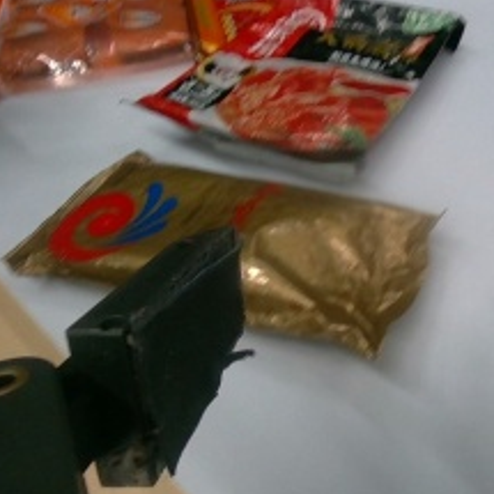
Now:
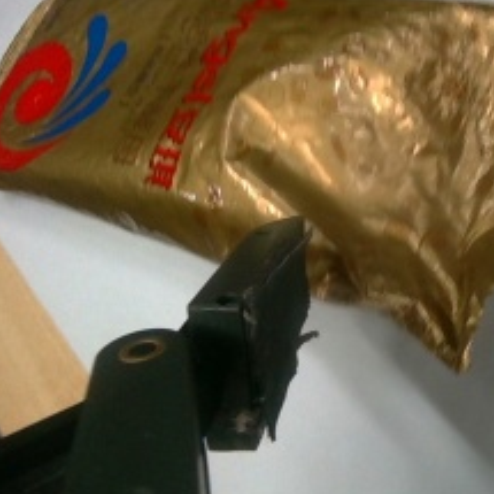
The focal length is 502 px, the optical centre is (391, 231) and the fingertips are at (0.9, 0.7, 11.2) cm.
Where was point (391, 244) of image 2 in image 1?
[339, 307]
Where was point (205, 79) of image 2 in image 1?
[237, 220]
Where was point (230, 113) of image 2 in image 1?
[254, 237]
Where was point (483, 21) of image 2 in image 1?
[387, 212]
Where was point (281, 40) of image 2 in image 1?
[282, 207]
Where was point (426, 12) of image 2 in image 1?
[359, 204]
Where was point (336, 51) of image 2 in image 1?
[314, 216]
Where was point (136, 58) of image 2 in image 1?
[185, 207]
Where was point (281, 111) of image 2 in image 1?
[282, 240]
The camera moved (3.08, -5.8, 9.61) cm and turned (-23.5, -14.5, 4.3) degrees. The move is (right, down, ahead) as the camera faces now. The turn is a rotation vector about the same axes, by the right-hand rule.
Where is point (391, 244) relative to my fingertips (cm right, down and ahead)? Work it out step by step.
In image 1: (339, 307)
Lens distortion: small
Without the rotation = (339, 307) rotated by (23.5, 14.5, -4.3) degrees = (467, 95)
Parallax in y = 95 - 244 = -149 px
Pixels from centre = 95 - 231 = -136 px
Depth = (focal length × move down - pixels from centre × move ahead) / parallax = (502 × (-5.8) - (-136) × 9.61) / (-149) = (-2911.6 - (-1306.96)) / (-149) = -1604.64 / (-149) = 10.8 cm
Right of the camera = (x - centre x) × depth / focal length = (391 - 391) × 10.8 / 502 = 0.0 cm
Down from the camera = (y - centre y) × depth / focal length = (244 - 231) × 10.8 / 502 = 0.3 cm
From the fingertips = (right, down, depth) - fingertips = (0.0, 0.3, 10.8) - (0.9, 0.7, 11.2) = (-0.9, -0.4, -0.4) cm
Between the fingers? yes
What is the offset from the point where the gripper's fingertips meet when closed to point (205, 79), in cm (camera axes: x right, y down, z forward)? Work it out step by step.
In image 1: (237, 220)
Lens distortion: small
Without the rotation = (237, 220) rotated by (23.5, 14.5, -4.3) degrees = (354, 12)
Parallax in x = 354 - 205 = 149 px
Pixels from centre = 354 - 391 = -37 px
Depth = (focal length × move right - pixels from centre × move ahead) / parallax = (502 × 3.08 - (-37) × 9.61) / 149 = (1546.16 - (-355.57)) / 149 = 1901.73 / 149 = 12.8 cm
Right of the camera = (x - centre x) × depth / focal length = (205 - 391) × 12.8 / 502 = -4.7 cm
Down from the camera = (y - centre y) × depth / focal length = (79 - 231) × 12.8 / 502 = -3.9 cm
From the fingertips = (right, down, depth) - fingertips = (-4.7, -3.9, 12.8) - (0.9, 0.7, 11.2) = (-5.6, -4.6, 1.6) cm
Between the fingers? no
